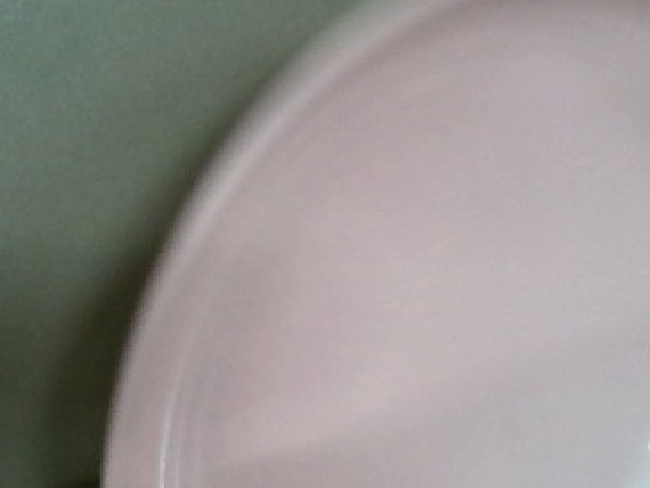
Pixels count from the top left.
Operator: How far is the pink plate at (530,363) located from the point at (363,197)?
Options: 5.5 cm | 2.7 cm
Robot: 5.5 cm
Operator: Not the pixel distance, the real one: how far is the point at (441,21) from the point at (361,283)?
Options: 10.3 cm | 5.2 cm
Robot: 5.2 cm
Operator: What distance separates the point at (395,176) from the camera?
Options: 17.6 cm | 8.6 cm
Robot: 17.6 cm
